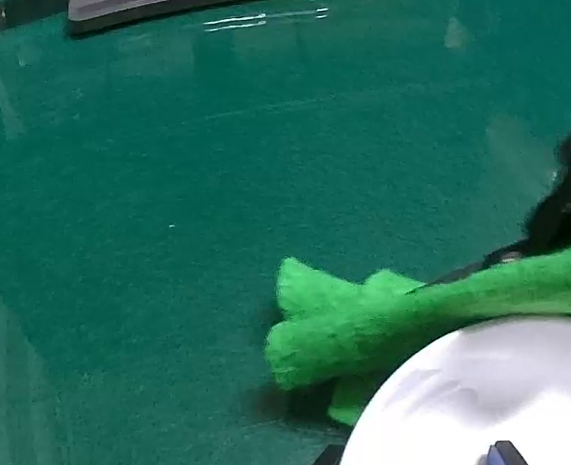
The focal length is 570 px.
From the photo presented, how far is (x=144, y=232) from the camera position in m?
0.225

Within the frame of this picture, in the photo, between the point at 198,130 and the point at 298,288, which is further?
the point at 198,130

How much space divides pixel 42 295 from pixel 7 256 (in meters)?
0.031

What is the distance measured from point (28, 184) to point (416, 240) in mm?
179

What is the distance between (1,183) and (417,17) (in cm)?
26.4

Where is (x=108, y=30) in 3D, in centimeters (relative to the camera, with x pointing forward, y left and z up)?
(34.3, 12.0, 13.2)

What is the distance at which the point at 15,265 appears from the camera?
0.217m

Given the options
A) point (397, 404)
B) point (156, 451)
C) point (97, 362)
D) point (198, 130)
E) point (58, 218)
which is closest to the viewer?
point (397, 404)

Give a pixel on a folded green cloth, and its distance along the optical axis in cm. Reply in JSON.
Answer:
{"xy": [383, 322], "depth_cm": 14.7}

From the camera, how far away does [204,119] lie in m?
0.272

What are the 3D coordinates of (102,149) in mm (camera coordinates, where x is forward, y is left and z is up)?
(261, 89, 41)

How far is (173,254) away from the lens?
21.7cm

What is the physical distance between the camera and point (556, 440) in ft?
0.447

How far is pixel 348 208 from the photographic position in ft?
0.754

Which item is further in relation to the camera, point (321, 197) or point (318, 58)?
point (318, 58)

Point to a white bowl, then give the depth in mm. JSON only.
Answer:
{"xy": [566, 406], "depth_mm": 138}

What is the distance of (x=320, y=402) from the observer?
0.174 metres

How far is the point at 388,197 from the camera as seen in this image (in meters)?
0.233

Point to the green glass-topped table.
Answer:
[109,223]

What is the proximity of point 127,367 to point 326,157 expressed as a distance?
0.408ft
